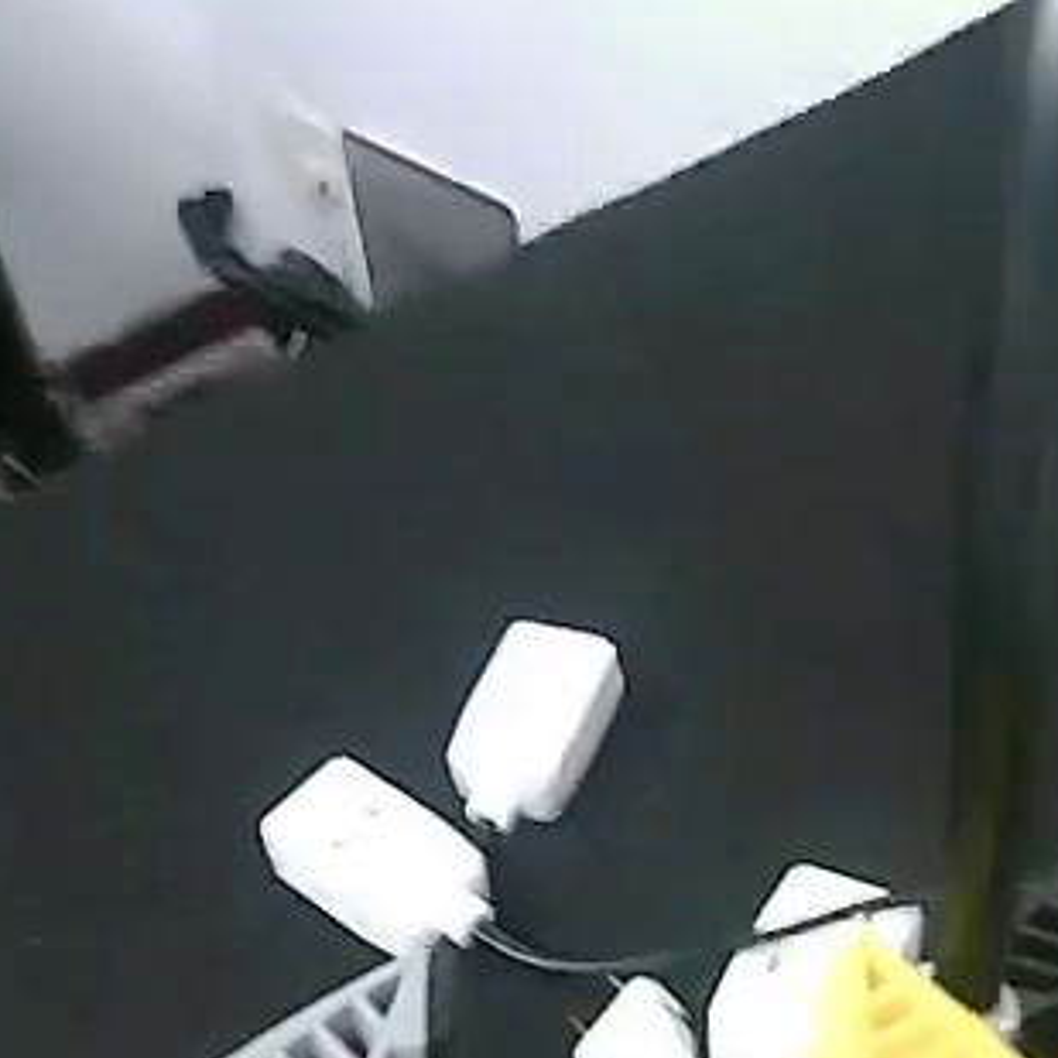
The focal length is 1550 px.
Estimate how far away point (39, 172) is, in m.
1.522
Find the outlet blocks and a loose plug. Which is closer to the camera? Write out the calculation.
Outlet blocks: at (364, 850), depth ≈ 35.5 cm
Loose plug: at (648, 1052), depth ≈ 32.0 cm
Comparison: 32.0 < 35.5
Answer: loose plug
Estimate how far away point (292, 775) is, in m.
0.393
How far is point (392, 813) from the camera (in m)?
0.360
